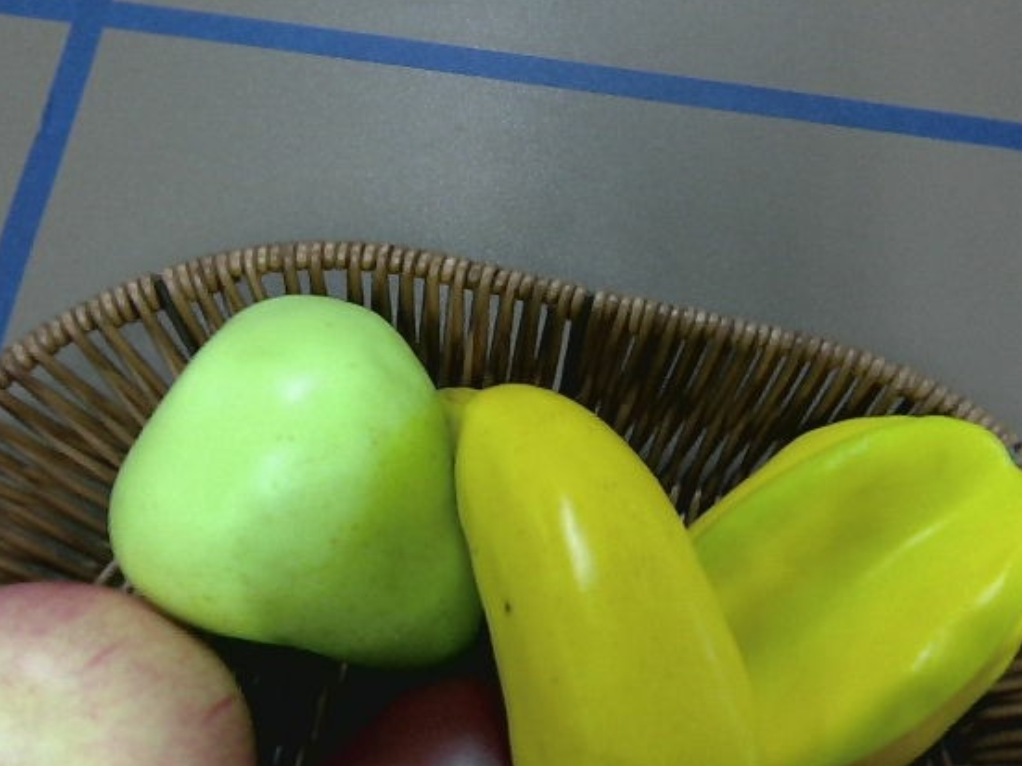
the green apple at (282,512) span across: 3 inches
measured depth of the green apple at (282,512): 6 inches
